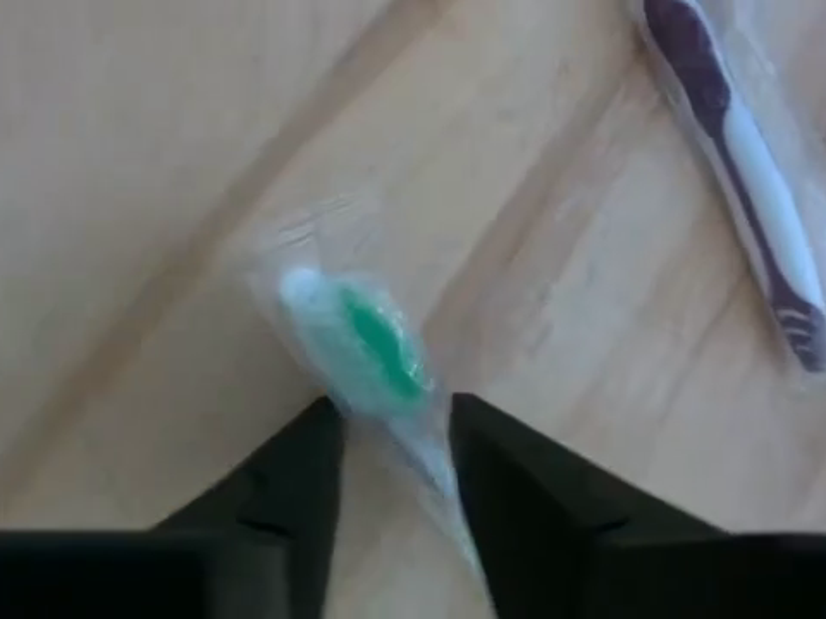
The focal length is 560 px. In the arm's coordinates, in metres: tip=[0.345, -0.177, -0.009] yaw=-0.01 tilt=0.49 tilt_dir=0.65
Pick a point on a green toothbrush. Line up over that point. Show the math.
Green toothbrush: pixel (369, 346)
Spot straight below the gripper: (389, 411)
Gap right in the image ≈ -0.011 m
Gap up in the image ≈ 0.015 m
Image right, in the arm's axes = (cos(yaw), sin(yaw)) = (cos(-0.01), sin(-0.01)) = (1.000, -0.010)
Image up, in the arm's axes = (-sin(yaw), cos(yaw)) = (0.010, 1.000)
Move = gap right × image right + gap up × image up = -0.011 × (1.000, -0.010) + 0.015 × (0.010, 1.000) = (-0.011, 0.015) m
New position = tip + move = (0.345, -0.177) + (-0.011, 0.015) = (0.334, -0.162) m
Distance to move = √((-0.011)² + 0.015²) = 0.019 m
Already lined up (within 0.02 m)? 0.019 < 0.02, so yes
